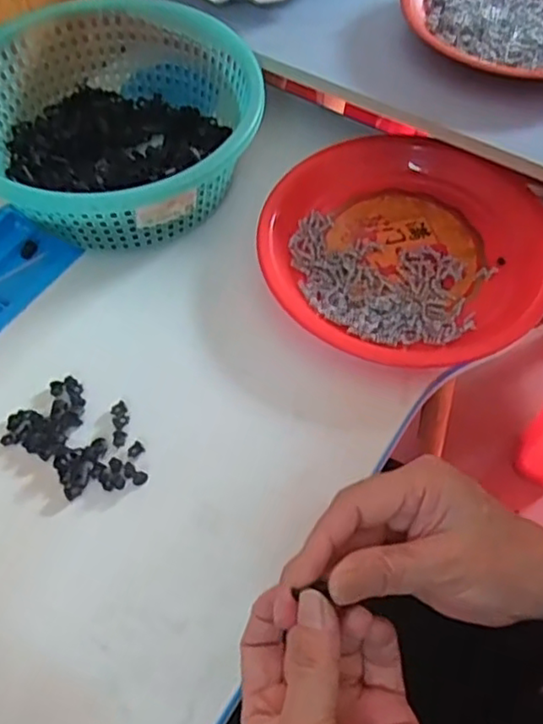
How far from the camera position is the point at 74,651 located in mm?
396

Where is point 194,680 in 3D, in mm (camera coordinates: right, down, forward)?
(-44, 184, 383)

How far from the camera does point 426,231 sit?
0.550 metres

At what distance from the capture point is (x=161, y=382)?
19.15 inches

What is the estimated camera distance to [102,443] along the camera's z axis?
1.507 feet

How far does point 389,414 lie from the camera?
45.4 cm

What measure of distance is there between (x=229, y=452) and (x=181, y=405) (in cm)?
5.1

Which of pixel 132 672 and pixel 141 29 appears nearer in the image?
pixel 132 672

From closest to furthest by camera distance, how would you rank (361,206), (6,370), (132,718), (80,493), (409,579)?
(409,579) → (132,718) → (80,493) → (6,370) → (361,206)

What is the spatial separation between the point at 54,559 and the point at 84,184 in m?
0.299

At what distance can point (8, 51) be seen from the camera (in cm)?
59.1

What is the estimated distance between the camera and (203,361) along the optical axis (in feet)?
1.638

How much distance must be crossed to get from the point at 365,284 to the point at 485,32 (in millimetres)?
245

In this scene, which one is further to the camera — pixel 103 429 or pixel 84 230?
pixel 84 230

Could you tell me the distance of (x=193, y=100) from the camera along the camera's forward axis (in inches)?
24.87

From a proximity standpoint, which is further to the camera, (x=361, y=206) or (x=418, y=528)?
(x=361, y=206)

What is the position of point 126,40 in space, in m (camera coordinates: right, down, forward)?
(-0.135, -0.299, 0.623)

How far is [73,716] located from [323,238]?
38.0 centimetres

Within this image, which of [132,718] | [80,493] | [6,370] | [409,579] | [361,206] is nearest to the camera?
[409,579]

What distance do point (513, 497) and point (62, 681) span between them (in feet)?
3.045

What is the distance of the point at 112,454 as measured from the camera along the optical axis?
1.491 ft

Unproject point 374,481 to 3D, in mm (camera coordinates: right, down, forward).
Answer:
(46, 54, 293)

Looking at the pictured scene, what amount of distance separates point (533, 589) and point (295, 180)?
1.228 feet
